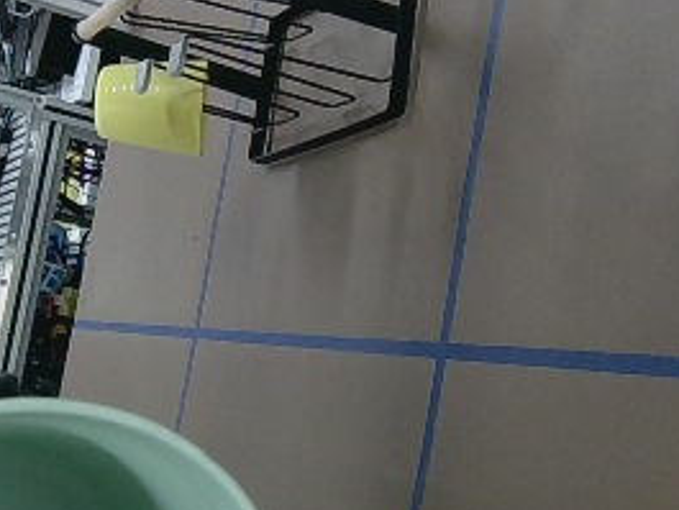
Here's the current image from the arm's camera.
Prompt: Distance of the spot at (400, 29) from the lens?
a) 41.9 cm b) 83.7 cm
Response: b

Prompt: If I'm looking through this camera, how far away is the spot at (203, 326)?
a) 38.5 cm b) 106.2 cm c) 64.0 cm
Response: b

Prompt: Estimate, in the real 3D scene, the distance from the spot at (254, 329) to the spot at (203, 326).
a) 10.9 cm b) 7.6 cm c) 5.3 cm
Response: a

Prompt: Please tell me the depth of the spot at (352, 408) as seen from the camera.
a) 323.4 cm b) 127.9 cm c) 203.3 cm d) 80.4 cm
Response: d

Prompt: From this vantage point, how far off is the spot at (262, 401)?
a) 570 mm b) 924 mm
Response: b

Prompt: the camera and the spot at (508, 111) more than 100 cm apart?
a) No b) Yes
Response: a

